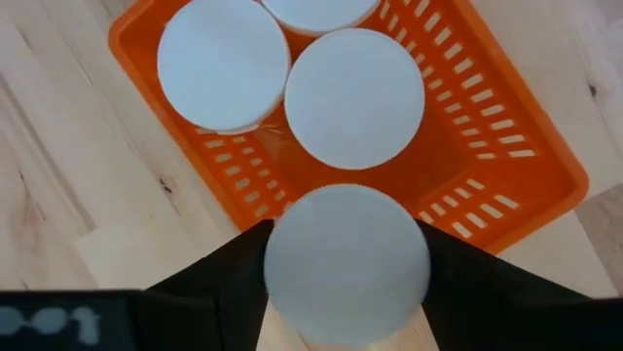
Query: I need to know which is nearer the camera, the spot at pixel (363, 261) or the spot at pixel (495, 237).
Result: the spot at pixel (363, 261)
Query: Need depth of the spot at pixel (358, 218) from the camera. Say it as you would aloud.
Result: eight centimetres
Query: Does the spot at pixel (529, 205) fall at a range of less than 20 centimetres from the camera? Reply YES or NO.
Result: YES
Query: At what distance from the camera does the spot at pixel (271, 55) appear? Say it as you would aloud.
Result: ten centimetres
